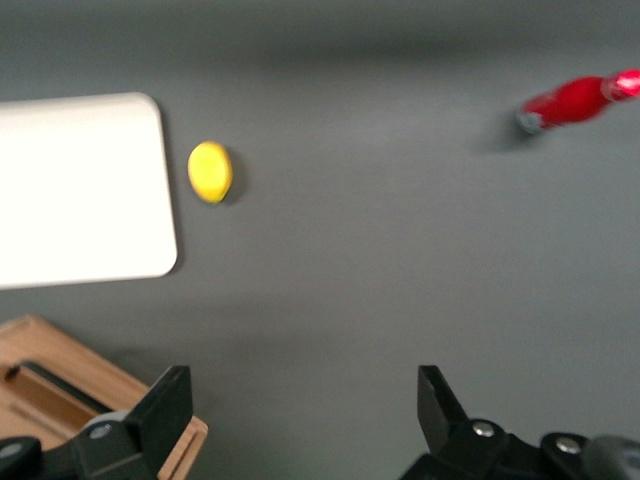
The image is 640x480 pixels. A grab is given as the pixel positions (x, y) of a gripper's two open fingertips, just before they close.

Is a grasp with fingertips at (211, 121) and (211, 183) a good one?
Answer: No

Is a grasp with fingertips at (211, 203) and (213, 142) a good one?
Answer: Yes

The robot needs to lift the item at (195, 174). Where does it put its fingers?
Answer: [[212, 203], [214, 142]]

